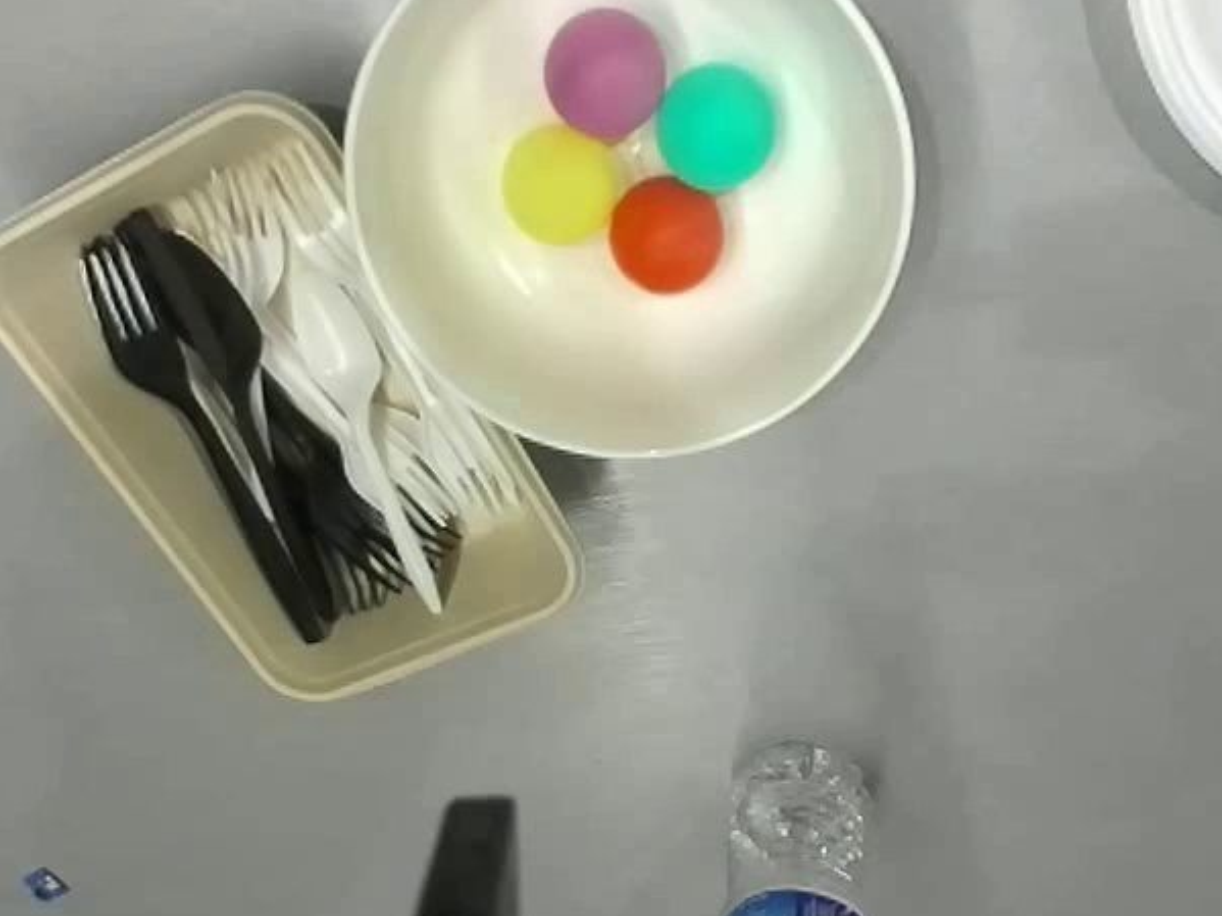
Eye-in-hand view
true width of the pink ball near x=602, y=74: 39 mm.
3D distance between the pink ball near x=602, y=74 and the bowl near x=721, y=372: 106 mm.
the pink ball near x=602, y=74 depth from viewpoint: 471 mm.
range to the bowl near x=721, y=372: 520 mm.
